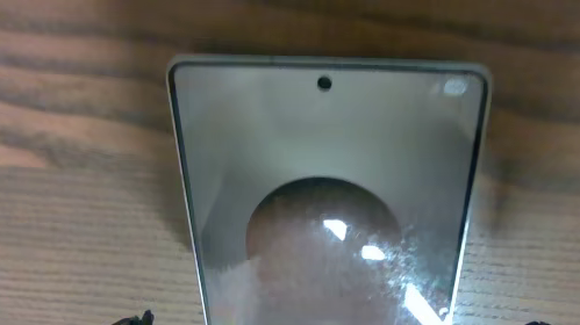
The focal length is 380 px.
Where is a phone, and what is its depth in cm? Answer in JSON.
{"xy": [331, 143], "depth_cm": 9.7}
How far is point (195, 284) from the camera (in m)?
0.125
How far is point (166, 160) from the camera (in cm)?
10.8
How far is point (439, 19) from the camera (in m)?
0.091
